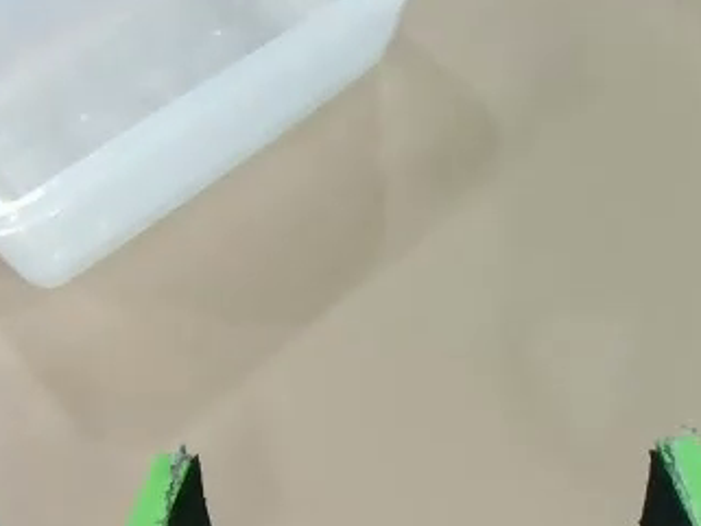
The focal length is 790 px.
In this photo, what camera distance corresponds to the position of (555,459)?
435mm

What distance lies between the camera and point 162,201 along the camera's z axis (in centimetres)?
45.8

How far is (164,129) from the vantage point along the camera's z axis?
1.251 ft

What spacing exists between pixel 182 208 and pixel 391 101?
0.528 ft

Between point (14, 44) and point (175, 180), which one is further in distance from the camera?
point (14, 44)

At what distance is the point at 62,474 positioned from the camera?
408 mm

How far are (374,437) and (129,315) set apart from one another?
0.158 metres

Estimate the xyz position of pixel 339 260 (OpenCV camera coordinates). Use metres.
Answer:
(-0.007, -0.001, 0.479)

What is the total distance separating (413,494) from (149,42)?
34.9 centimetres

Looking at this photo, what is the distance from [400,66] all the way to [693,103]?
0.755 ft

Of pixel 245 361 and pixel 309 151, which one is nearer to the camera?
pixel 245 361

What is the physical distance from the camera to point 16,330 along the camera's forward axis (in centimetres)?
44.3

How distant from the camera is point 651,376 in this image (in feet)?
1.517

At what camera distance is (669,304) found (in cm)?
48.5

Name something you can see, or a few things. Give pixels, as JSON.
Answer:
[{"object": "empty clear plastic bin", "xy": [149, 25]}]

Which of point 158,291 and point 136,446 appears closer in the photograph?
point 136,446

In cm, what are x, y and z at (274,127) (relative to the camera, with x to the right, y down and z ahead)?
(-4.9, -8.5, 49.6)

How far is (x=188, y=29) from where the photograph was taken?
53.7 centimetres
